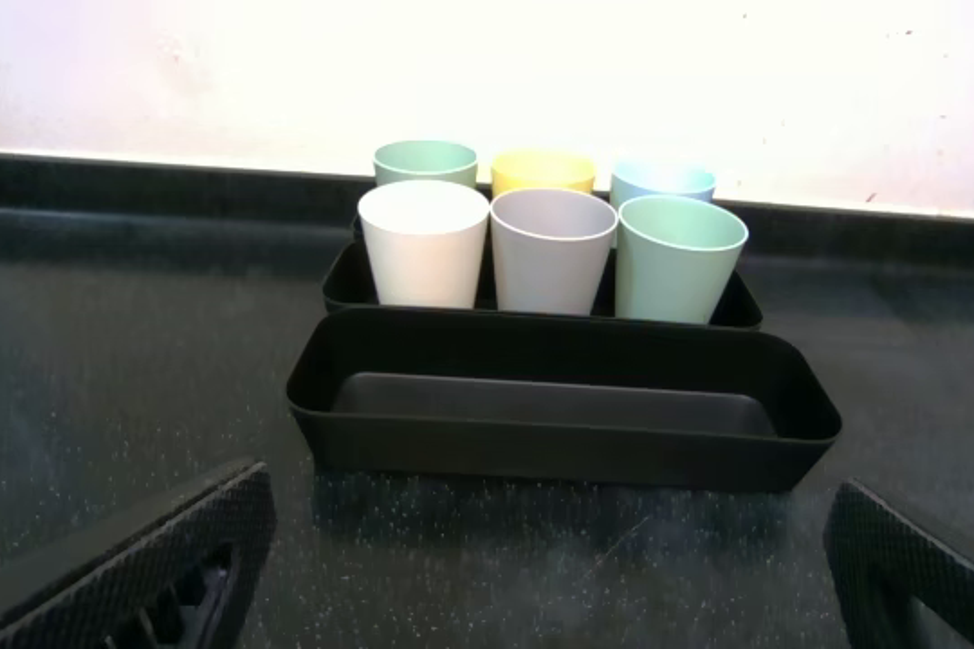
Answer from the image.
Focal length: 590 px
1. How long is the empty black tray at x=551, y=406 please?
10.3 inches
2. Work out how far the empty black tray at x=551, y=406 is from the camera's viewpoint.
13.1 inches
